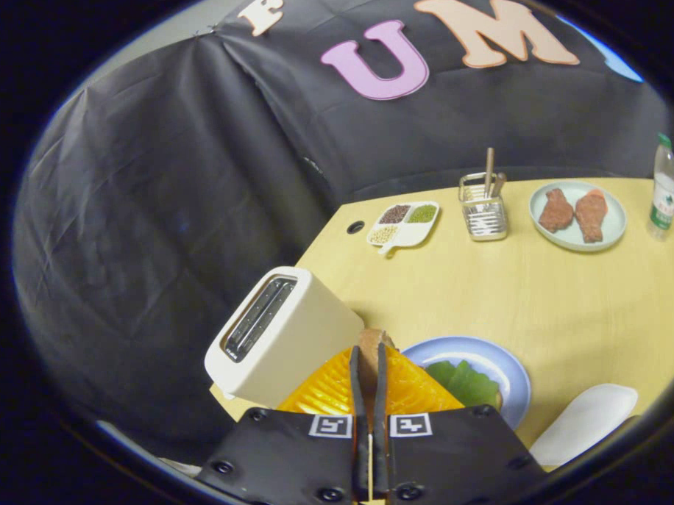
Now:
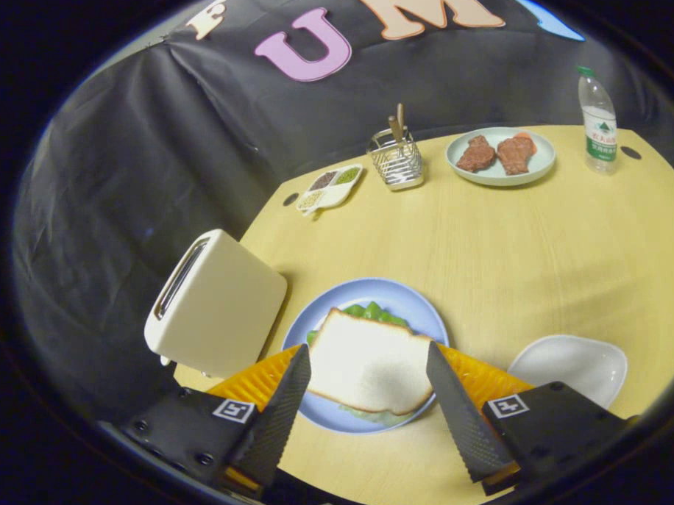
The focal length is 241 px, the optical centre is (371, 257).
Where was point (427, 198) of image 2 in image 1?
[509, 254]
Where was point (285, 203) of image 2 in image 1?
[349, 231]
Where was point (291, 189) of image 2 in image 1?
[354, 215]
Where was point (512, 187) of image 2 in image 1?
[588, 253]
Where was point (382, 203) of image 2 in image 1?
[463, 252]
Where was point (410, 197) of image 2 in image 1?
[493, 250]
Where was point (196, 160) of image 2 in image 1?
[253, 170]
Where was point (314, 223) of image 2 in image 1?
[388, 261]
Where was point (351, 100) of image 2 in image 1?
[424, 128]
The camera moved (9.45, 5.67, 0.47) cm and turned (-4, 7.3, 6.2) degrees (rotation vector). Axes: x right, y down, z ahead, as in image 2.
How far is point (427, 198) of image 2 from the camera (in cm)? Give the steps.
Same point in image 1: (509, 254)
Lens distortion: too large to triangulate
Depth by eye ≈ 39.0 cm
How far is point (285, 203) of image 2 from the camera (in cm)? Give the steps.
Same point in image 1: (349, 231)
Lens distortion: too large to triangulate
Depth by eye ≈ 64.8 cm
